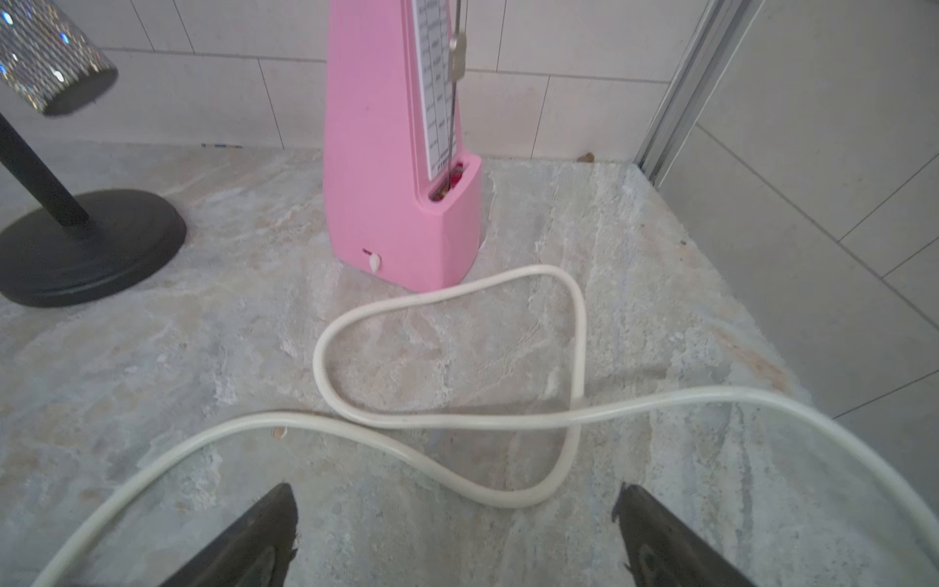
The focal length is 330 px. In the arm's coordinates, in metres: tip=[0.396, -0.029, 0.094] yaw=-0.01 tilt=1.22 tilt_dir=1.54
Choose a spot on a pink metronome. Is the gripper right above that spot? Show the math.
Pink metronome: pixel (401, 152)
Where the gripper would land: (446, 554)
Offset right in the picture ≈ -0.035 m
Offset up in the picture ≈ 0.166 m
Picture right, in the arm's axes = (cos(yaw), sin(yaw)) = (cos(-0.01), sin(-0.01)) = (1.000, -0.010)
Picture up, in the arm's axes = (-sin(yaw), cos(yaw)) = (0.010, 1.000)
Move = offset right × picture right + offset up × picture up = -0.035 × (1.000, -0.010) + 0.166 × (0.010, 1.000) = (-0.033, 0.166) m
Goal = tip + move = (0.396, -0.029) + (-0.033, 0.166) = (0.363, 0.137) m
Distance to move = √((-0.033)² + 0.166²) = 0.169 m
Lined up (within 0.02 m)? 0.169 ≥ 0.02, so no
